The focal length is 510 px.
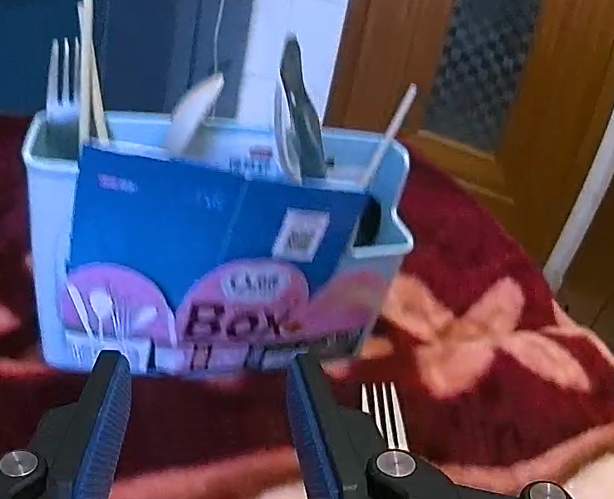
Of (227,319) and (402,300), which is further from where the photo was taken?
(402,300)

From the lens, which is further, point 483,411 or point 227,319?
point 483,411

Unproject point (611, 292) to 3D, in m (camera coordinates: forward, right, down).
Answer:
(1.170, 0.803, 0.115)

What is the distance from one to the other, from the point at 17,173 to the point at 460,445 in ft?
1.24

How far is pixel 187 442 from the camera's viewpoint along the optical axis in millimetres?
220

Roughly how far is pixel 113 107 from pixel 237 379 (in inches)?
33.13

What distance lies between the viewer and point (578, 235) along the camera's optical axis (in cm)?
147.6

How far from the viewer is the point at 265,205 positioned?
20.4 cm

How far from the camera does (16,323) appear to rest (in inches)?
10.28

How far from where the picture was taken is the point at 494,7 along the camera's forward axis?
129.0cm

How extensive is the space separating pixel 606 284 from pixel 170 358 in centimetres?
130.8

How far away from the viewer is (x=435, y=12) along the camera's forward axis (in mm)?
1335

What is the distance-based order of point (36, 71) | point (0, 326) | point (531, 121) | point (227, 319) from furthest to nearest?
point (531, 121) → point (36, 71) → point (0, 326) → point (227, 319)

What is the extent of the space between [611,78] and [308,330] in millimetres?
1480

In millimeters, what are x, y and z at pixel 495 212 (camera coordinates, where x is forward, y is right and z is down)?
(1589, 618, -115)

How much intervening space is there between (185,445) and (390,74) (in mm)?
1415

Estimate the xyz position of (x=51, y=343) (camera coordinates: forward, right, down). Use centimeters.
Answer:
(23.2, -12.7, 4.9)

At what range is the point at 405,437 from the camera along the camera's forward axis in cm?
25.5

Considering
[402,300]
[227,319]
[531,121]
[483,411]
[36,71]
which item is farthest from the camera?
[531,121]

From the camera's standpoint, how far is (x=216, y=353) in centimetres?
25.1

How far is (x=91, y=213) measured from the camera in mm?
189

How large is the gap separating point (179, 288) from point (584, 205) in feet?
5.13

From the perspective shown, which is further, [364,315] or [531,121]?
[531,121]
